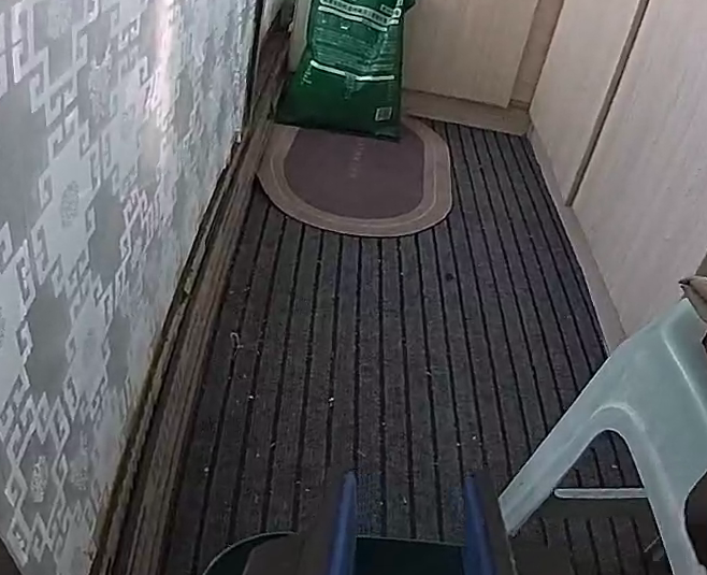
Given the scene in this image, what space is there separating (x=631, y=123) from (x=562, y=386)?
437mm

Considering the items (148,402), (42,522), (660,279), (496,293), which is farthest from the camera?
(496,293)

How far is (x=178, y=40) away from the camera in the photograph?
549 millimetres

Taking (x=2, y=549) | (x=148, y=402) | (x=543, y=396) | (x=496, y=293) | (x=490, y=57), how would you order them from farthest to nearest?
(x=490, y=57), (x=496, y=293), (x=543, y=396), (x=148, y=402), (x=2, y=549)

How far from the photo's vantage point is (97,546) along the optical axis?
1.577 ft

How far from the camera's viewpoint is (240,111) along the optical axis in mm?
1006

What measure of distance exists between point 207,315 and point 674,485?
25.68 inches

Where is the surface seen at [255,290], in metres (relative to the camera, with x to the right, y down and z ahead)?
(-0.146, 0.004, 0.975)

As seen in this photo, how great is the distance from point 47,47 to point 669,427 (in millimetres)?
381

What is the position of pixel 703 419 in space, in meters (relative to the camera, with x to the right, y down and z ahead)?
(0.179, 0.067, 0.300)

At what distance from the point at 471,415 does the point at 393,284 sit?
10.77 inches

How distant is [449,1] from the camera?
1368 mm

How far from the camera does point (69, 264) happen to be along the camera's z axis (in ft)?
1.244

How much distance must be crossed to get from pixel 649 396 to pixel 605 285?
712mm

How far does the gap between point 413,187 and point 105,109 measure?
36.87 inches

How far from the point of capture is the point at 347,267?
1.053m

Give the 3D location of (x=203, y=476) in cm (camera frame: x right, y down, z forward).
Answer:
(-17.3, 21.2, 71.5)

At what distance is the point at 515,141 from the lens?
1.552 m

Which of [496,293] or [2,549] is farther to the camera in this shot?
[496,293]

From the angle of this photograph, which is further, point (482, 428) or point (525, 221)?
point (525, 221)

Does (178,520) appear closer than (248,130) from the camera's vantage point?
Yes

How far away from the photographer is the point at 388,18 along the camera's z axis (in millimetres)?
1321

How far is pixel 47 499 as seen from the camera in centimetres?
36.6
